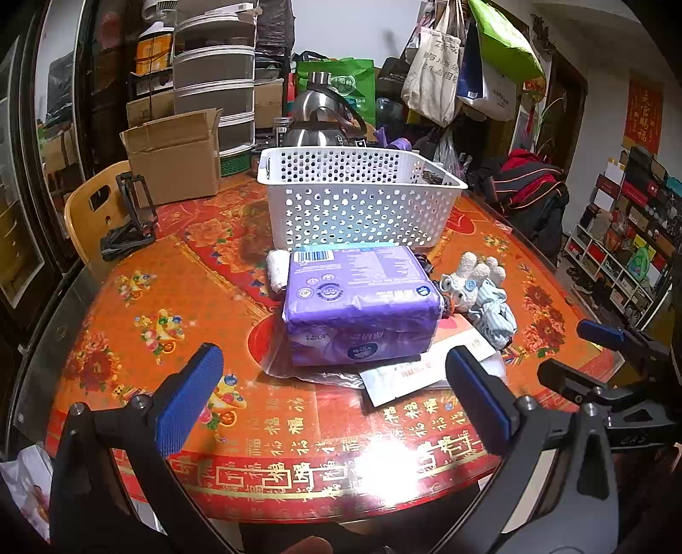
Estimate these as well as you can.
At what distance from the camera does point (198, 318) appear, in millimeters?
The depth is 279 millimeters.
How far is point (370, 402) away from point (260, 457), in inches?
approx 4.4 inches
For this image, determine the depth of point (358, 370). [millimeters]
It's 228 millimeters away.
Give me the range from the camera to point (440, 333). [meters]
The camera is 0.254 meters from point (440, 333).
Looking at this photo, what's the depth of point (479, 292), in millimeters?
It's about 270 millimeters away.
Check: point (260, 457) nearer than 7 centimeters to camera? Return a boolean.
false
